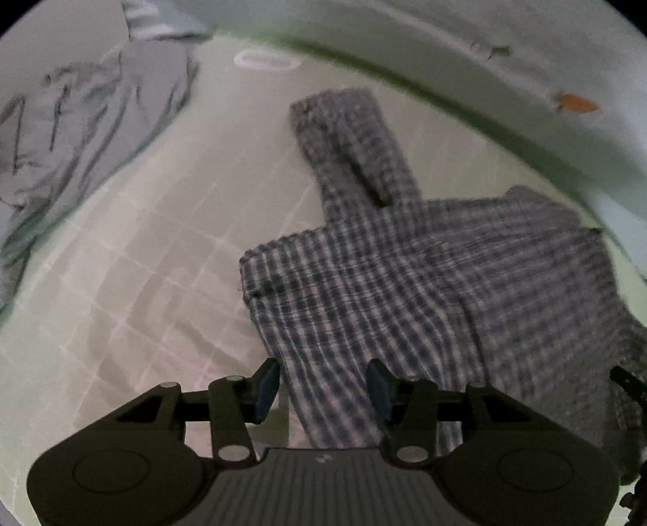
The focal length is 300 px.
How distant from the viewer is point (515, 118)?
0.976 ft

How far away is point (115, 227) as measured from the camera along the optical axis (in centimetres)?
21.6

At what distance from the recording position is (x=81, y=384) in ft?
0.56

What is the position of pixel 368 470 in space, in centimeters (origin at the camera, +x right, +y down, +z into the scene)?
(1.0, 3.7, 5.6)

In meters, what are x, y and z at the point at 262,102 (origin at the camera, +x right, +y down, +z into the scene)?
(-0.066, -0.216, 0.290)

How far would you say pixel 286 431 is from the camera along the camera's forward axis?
18.9cm

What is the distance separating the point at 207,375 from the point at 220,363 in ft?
0.04

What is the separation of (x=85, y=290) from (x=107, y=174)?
12.3 centimetres

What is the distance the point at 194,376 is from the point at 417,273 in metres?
0.18

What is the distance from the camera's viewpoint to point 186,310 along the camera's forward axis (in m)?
0.21

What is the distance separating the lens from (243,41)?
333 millimetres

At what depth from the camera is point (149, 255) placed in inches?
8.44

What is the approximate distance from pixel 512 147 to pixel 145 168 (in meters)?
0.47

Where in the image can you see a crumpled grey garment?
(81, 121)

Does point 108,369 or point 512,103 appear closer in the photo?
point 108,369

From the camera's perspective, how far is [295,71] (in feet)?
1.05

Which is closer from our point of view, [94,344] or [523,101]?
[94,344]

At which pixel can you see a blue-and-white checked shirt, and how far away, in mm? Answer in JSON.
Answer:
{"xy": [404, 275], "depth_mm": 230}

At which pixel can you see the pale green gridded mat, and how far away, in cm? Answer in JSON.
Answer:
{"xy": [153, 251], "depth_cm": 21.6}

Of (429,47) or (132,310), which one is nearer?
(132,310)
